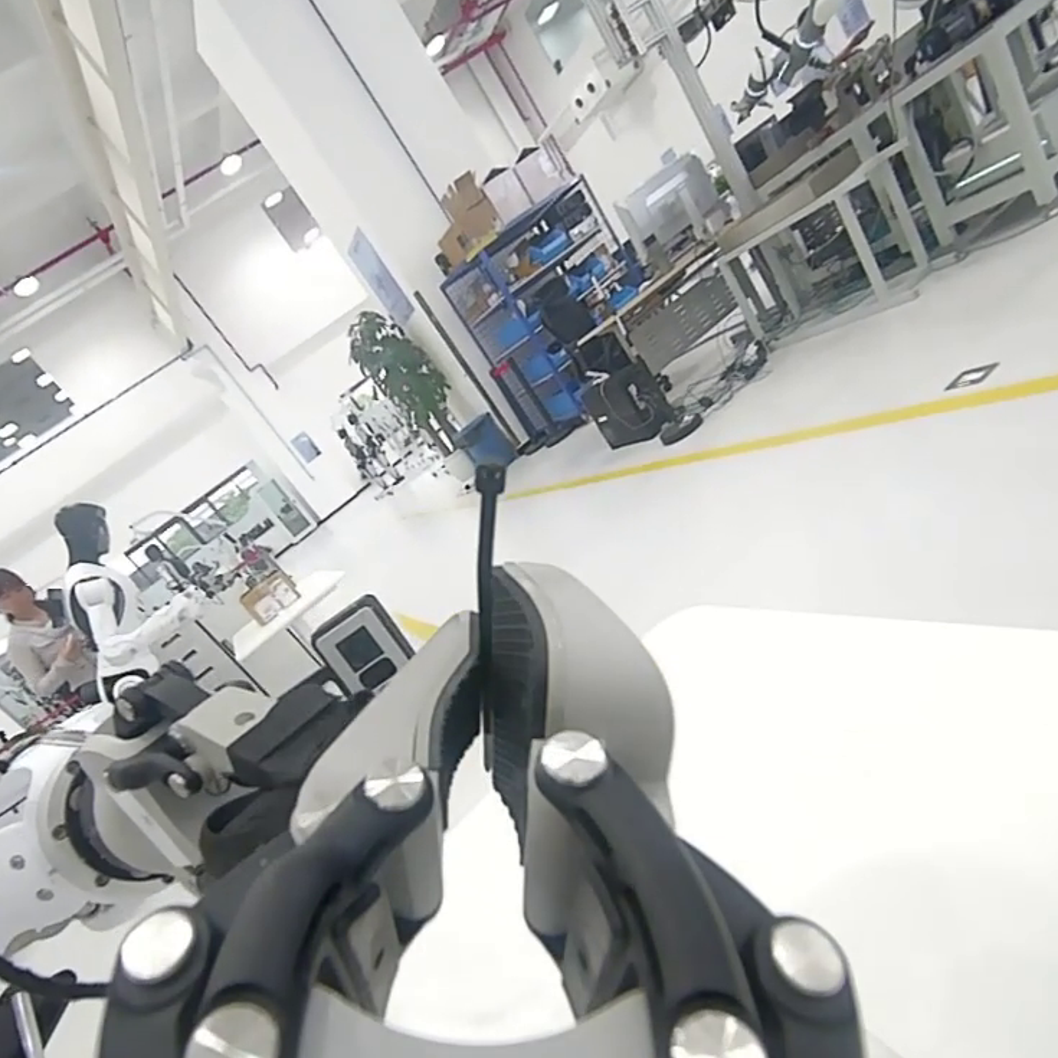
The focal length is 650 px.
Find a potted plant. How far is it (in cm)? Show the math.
Location: (398, 367)
Edge pixels: (354, 322), (454, 428)
Size in the image = sqrt((454 - 354)^2 + (428 - 322)^2) = 146 px
Actual size: about 121.5 cm
Distance = focal length * actual size / size in the image = 650 * 121.5 / 146 = 540.9 cm
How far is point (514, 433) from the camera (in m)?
5.386
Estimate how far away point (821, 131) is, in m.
3.412
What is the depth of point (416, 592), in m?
4.243
